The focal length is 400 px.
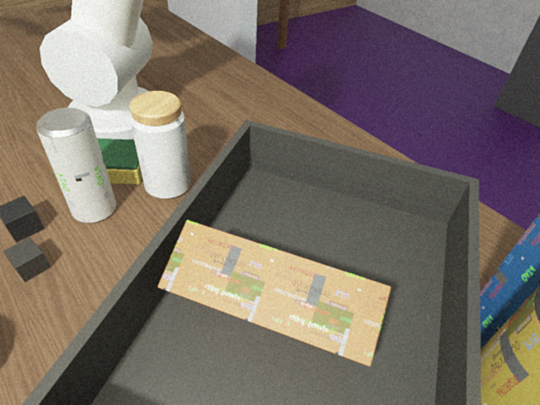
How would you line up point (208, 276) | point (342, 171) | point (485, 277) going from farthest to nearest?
point (342, 171) → point (485, 277) → point (208, 276)

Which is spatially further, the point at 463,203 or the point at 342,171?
the point at 342,171

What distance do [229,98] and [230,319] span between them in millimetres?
443

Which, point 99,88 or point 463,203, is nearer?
point 463,203

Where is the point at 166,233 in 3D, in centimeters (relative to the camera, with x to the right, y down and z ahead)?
(-10.1, 3.0, 38.9)

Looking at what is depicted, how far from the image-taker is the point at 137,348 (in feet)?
1.25

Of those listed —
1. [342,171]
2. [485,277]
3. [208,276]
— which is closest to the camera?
[208,276]

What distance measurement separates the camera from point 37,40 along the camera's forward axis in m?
0.85

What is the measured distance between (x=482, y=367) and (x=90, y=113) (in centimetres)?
58.0

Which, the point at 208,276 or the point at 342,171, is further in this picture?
the point at 342,171

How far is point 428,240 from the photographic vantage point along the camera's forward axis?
0.50m

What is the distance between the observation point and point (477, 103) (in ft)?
7.39

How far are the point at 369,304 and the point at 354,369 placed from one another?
86 millimetres

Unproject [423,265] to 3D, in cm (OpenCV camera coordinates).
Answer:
(18.0, 7.4, 47.0)

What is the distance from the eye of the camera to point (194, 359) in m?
0.38

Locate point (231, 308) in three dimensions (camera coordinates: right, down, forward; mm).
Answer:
(-33, 90, 341)

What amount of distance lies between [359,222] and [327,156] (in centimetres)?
9.4

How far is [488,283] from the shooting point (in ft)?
1.21

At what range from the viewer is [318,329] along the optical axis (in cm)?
32.8

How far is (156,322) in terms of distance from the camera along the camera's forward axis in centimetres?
39.9

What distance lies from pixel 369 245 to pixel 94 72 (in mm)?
415

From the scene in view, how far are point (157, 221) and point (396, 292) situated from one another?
0.30m

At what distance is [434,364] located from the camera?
0.38m
